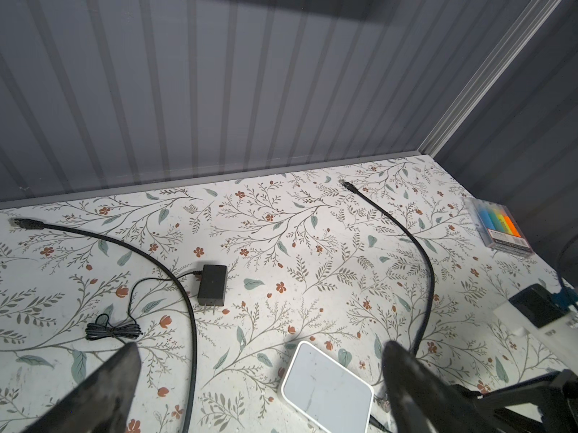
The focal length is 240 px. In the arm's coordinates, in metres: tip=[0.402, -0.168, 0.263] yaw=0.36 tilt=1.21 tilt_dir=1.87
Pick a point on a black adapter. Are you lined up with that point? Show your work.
Black adapter: at (213, 284)
Spot straight below the gripper: (224, 421)
Offset right in the picture ≈ -0.029 m
Offset up in the picture ≈ 0.138 m
Picture right, in the arm's axes = (cos(yaw), sin(yaw)) = (cos(0.36), sin(0.36)) = (0.936, 0.352)
Picture up, in the arm's axes = (-sin(yaw), cos(yaw)) = (-0.352, 0.936)
Move = offset right × picture right + offset up × picture up = -0.029 × (0.936, 0.352) + 0.138 × (-0.352, 0.936) = (-0.076, 0.119) m
Target = tip + move = (0.402, -0.168) + (-0.076, 0.119) = (0.326, -0.049) m
Length of the move = √((-0.076)² + 0.119²) = 0.141 m
Lined up (within 0.02 m)? 0.141 ≥ 0.02, so no
